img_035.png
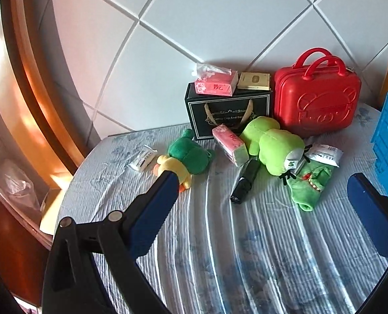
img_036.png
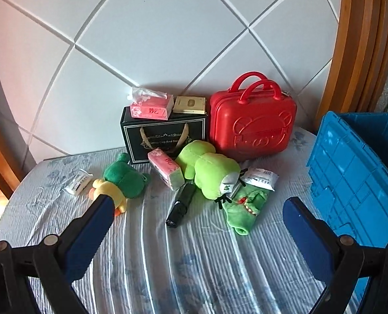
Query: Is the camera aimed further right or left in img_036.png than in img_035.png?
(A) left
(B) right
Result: (B)
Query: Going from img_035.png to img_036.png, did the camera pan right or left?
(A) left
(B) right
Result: (B)
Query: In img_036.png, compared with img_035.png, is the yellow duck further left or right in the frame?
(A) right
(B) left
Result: (B)
